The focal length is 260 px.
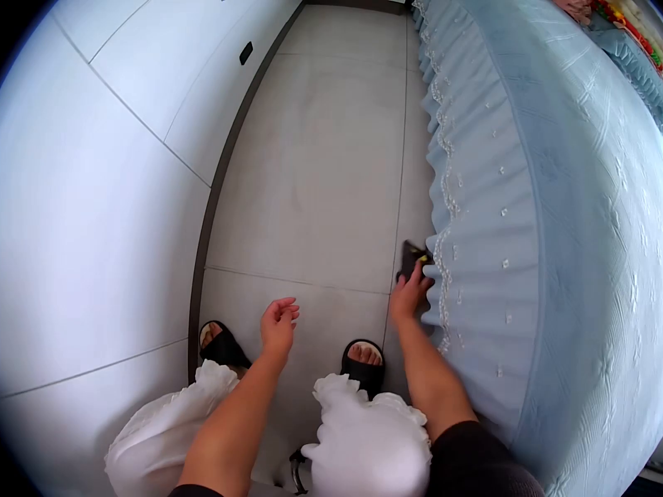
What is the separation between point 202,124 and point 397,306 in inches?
22.89

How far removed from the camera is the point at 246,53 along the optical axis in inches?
19.75

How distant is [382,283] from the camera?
0.642 metres

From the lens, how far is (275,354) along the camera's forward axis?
1.267 ft

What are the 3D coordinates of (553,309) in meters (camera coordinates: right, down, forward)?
(0.242, 0.066, 0.194)

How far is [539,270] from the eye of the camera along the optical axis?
232 mm

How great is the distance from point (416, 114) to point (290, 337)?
2.361 feet

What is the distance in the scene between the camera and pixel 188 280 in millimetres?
508

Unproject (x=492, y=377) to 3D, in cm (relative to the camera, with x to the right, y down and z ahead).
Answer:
(21.5, 17.5, 26.3)

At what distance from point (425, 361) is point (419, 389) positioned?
4.9cm

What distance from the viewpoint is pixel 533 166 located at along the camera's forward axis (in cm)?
24.8

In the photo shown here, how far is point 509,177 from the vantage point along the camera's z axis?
0.297m

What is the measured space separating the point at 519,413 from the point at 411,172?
2.063ft

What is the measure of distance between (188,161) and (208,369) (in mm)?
398

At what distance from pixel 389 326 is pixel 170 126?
645mm

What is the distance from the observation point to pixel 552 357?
7.05 inches

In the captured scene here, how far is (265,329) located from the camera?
0.435 metres

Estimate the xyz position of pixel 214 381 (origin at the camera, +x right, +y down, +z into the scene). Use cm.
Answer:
(-21.5, 23.4, 37.7)
